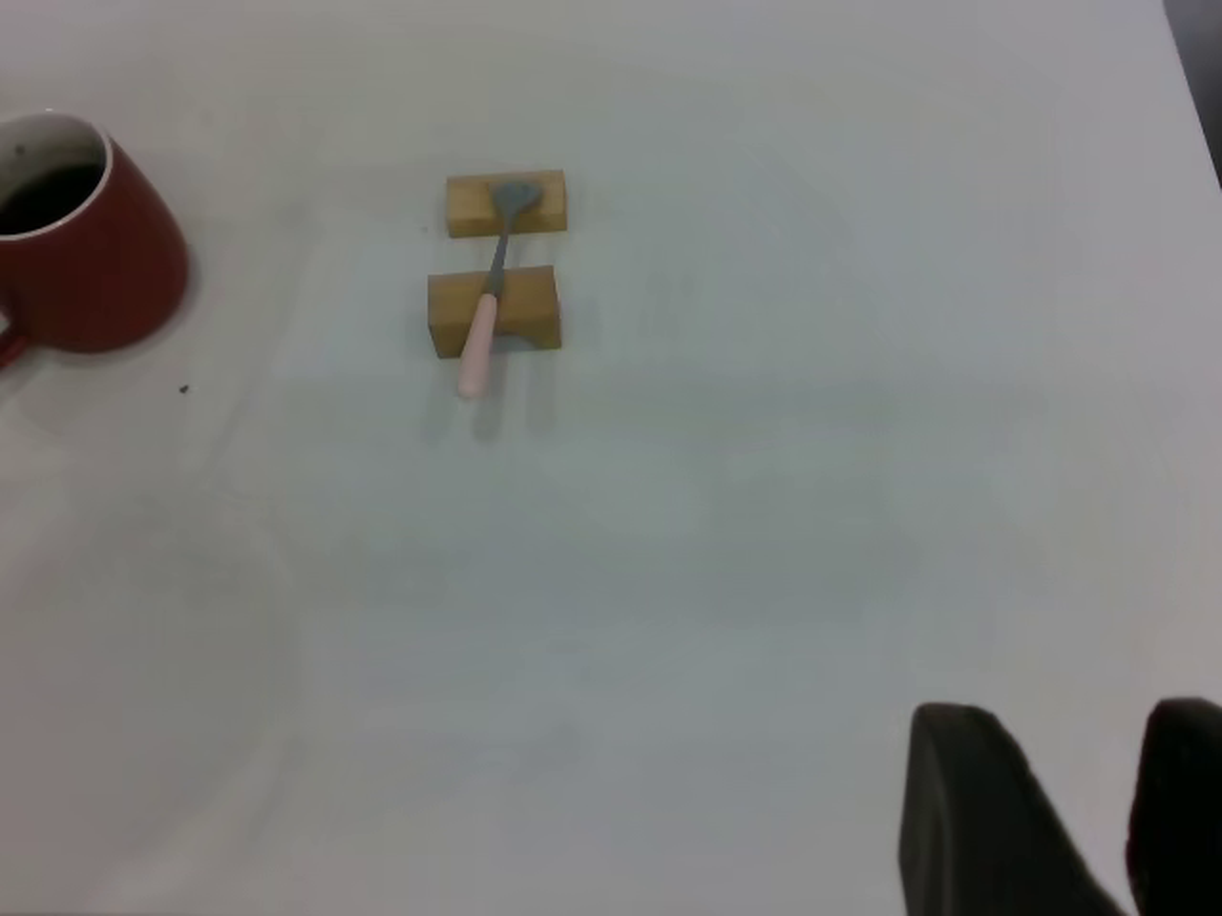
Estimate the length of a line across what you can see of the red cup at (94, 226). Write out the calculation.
True span: about 10.5 cm
Endpoints: (94, 124), (94, 352)
Apparent span = 352 - 124 = 228 px
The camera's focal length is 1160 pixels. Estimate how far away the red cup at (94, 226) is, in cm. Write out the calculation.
Depth = focal length * true span / apparent span = 1160 * 10.5 / 228 = 53.4 cm
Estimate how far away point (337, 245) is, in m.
0.598
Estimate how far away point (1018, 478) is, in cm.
51.9
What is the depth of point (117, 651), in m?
0.496
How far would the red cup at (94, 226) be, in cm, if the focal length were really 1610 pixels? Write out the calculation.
Depth = focal length * true span / apparent span = 1610 * 10.5 / 228 = 74.1 cm
